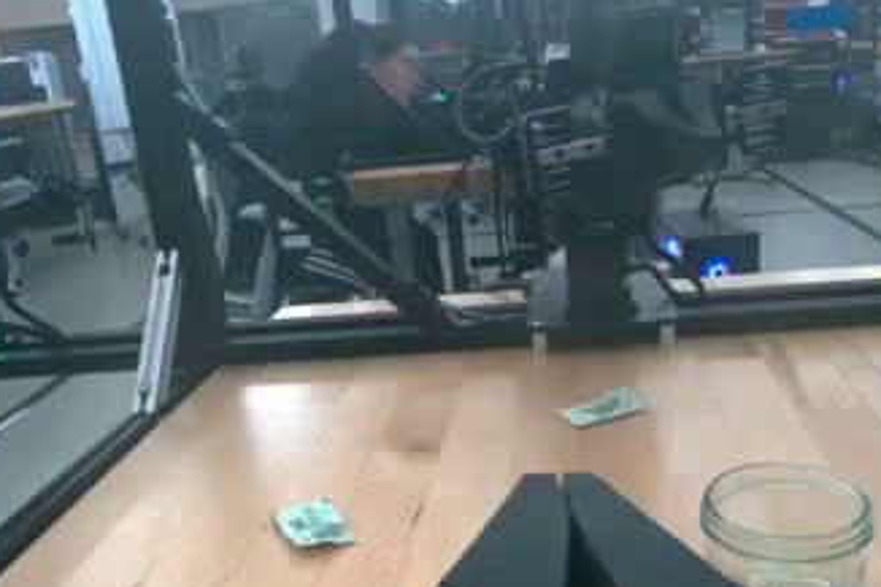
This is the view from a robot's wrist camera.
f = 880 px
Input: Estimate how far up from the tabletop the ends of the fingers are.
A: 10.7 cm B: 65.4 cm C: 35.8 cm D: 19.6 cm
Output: D: 19.6 cm
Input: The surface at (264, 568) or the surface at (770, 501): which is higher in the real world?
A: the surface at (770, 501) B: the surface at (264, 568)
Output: A: the surface at (770, 501)
